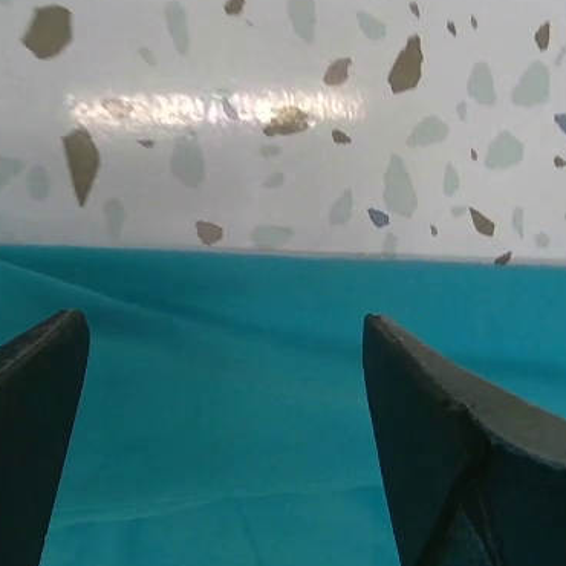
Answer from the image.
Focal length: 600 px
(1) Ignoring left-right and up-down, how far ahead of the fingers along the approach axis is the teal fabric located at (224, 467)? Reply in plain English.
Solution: Only counting the approach direction, the teal fabric located at (224, 467) is forward of the fingertip plane by 0.006m.
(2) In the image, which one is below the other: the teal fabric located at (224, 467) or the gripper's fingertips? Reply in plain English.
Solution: The teal fabric located at (224, 467) appears below the gripper's fingertips in the image.
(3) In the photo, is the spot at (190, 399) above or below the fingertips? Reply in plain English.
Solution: The spot at (190, 399) appears below the fingertips in the photo.
